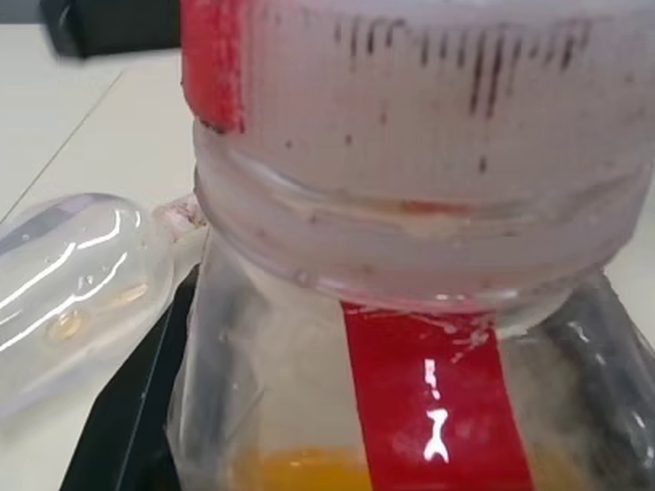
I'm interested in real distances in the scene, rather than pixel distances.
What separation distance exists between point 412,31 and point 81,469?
50mm

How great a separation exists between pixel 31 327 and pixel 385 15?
20.7 centimetres

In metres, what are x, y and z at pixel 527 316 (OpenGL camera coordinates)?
(0.019, -0.007, -0.062)

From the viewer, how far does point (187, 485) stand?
2.44 inches

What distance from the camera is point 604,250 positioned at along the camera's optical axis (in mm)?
62

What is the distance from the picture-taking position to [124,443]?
6.1 cm

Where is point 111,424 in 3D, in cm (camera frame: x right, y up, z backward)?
(-2.2, -1.8, -6.4)

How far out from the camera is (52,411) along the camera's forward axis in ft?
0.787

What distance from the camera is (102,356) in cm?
25.0

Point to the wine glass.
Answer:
[60,298]

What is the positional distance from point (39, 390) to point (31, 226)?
2.48 inches

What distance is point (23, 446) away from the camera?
0.228 metres

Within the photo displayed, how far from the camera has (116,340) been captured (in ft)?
0.820

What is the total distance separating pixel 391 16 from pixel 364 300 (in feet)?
0.083

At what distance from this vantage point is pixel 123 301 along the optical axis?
0.241 meters
